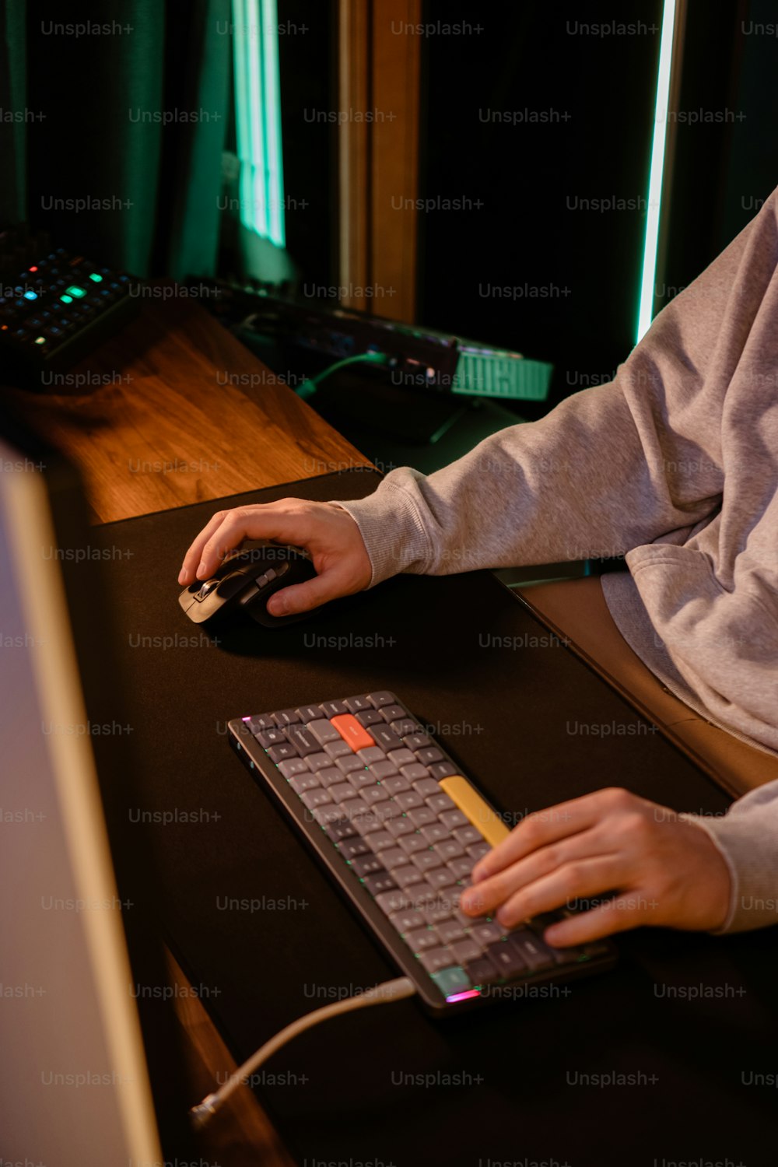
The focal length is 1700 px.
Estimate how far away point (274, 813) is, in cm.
122.0
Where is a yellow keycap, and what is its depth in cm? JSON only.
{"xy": [474, 809], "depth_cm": 119.1}
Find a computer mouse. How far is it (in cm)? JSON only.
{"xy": [249, 586], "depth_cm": 142.7}
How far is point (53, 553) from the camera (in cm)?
74.9
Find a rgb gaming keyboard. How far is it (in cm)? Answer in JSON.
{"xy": [404, 845], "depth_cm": 115.9}
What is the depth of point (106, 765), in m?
0.775
